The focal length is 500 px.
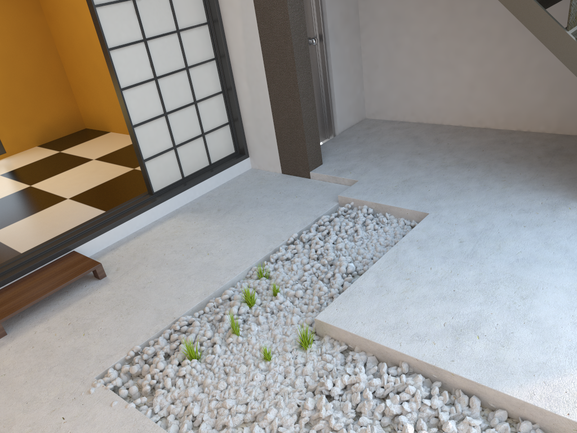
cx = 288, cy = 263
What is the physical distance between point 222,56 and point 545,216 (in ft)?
8.73

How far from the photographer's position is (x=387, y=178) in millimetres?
3673

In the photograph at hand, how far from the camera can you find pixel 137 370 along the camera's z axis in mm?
2380

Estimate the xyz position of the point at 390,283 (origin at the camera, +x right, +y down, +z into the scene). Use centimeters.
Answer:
(52, 10, 256)

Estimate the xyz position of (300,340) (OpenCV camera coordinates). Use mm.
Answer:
(57, 359, 2327)

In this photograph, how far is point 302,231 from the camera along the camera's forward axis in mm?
3342

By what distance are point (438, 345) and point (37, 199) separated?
3.55 metres

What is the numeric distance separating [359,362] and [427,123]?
307cm

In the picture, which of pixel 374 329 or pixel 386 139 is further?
pixel 386 139

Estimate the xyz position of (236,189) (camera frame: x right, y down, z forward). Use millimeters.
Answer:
(-422, -604, 4075)

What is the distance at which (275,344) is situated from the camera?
7.92ft

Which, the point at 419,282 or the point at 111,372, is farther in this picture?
the point at 419,282

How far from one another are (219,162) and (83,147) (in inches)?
79.1

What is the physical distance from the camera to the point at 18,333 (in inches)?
110

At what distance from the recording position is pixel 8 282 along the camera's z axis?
308cm

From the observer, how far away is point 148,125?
367 centimetres

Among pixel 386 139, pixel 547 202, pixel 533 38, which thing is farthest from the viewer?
pixel 386 139

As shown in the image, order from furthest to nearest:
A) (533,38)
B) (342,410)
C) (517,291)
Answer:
(533,38) > (517,291) > (342,410)

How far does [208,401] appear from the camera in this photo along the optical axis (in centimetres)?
218

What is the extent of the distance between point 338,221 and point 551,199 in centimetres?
131

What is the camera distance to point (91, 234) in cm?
343

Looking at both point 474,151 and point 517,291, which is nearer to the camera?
point 517,291

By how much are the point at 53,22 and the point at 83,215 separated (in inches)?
116
